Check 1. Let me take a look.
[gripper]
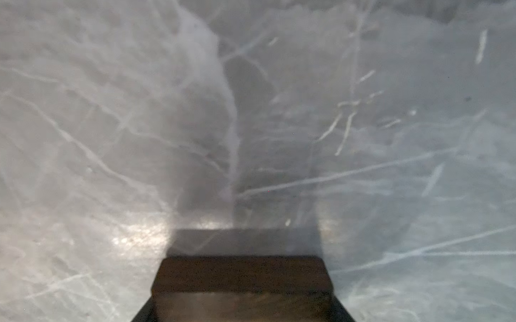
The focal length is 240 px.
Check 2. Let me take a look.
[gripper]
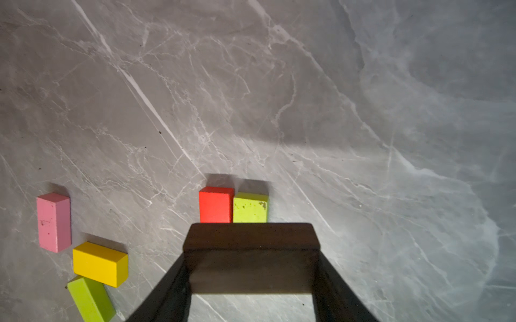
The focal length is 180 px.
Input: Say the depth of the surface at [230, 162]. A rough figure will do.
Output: Approx. 17 cm.
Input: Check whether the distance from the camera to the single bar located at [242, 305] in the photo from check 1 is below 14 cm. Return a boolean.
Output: True
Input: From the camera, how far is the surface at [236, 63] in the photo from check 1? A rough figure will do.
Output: Approx. 7 cm.
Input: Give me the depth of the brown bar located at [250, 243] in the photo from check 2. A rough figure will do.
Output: Approx. 8 cm.
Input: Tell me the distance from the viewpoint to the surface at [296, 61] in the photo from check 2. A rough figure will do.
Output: Approx. 15 cm.
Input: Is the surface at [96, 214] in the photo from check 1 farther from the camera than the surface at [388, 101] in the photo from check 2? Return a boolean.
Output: False
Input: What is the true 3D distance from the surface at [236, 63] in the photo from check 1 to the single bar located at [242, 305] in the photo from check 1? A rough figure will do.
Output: Approx. 7 cm.
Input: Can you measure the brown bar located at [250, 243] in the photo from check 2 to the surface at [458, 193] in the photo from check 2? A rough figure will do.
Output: Approx. 17 cm.
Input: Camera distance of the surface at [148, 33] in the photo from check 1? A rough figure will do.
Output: Approx. 6 cm.
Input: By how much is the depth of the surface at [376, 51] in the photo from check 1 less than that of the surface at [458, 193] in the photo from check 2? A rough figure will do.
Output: 7 cm.
